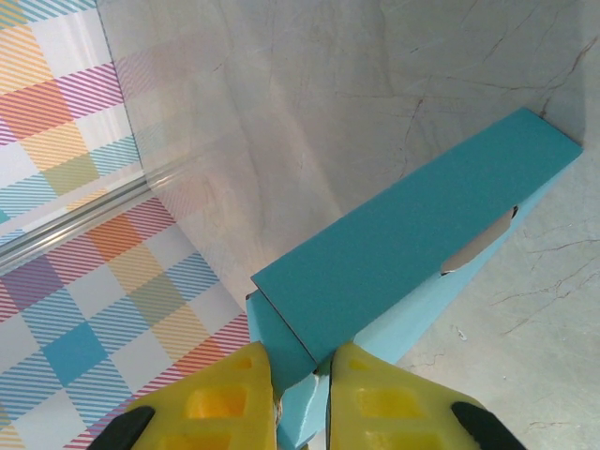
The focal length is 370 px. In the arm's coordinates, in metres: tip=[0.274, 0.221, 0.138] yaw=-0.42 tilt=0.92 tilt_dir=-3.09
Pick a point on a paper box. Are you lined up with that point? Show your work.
Paper box: pixel (366, 281)
Going straight down, the gripper lands at: (301, 365)
Error right in the picture ≈ -0.003 m
Error up in the picture ≈ 0.011 m
Picture right, in the arm's axes = (cos(yaw), sin(yaw)) = (cos(-0.42), sin(-0.42)) = (0.913, -0.408)
Picture up, in the arm's axes = (-sin(yaw), cos(yaw)) = (0.408, 0.913)
Move = error right × picture right + error up × picture up = -0.003 × (0.913, -0.408) + 0.011 × (0.408, 0.913) = (0.002, 0.011) m
Target = tip + move = (0.274, 0.221) + (0.002, 0.011) = (0.276, 0.232) m
Distance to move = √(0.002² + 0.011²) = 0.011 m
Lined up (within 0.02 m)? 0.011 < 0.02, so yes
